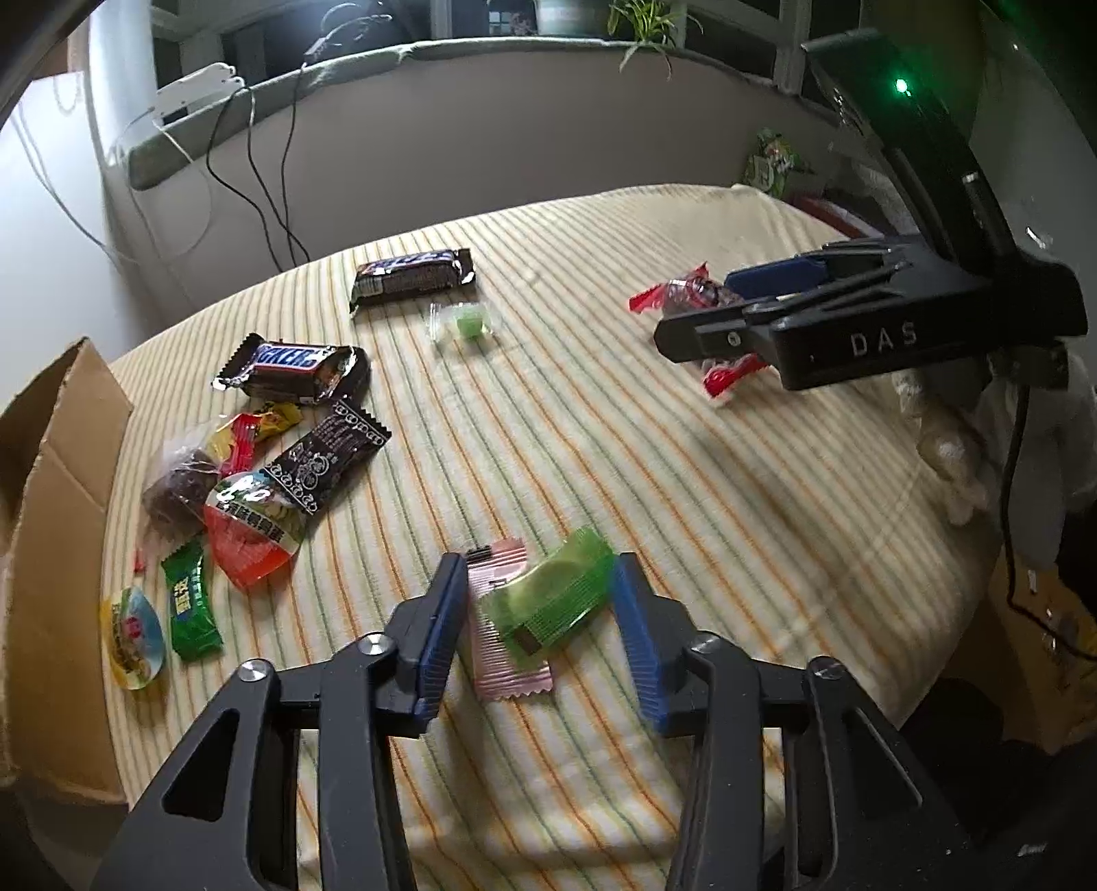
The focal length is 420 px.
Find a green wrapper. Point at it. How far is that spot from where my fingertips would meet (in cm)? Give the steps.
Where the fingertips would meet: pixel (539, 564), depth ~ 13.1 cm
Green wrapper: pixel (531, 611), depth ~ 11.4 cm
Ahead = object depth - fingertip depth = 11.4 - 13.1 = -1.7 cm
Right of the fingertips ~ -0.2 cm
Down from the fingertips ~ 1.0 cm
Total distance = sqrt(ahead**2 + right**2 + down**2) = sqrt((-1.7)**2 + (-0.2)**2 + 1.0**2) = 2.0 cm
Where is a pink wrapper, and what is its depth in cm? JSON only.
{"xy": [497, 678], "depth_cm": 10.5}
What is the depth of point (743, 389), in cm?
17.9
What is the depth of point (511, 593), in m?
0.12
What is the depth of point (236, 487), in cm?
12.6
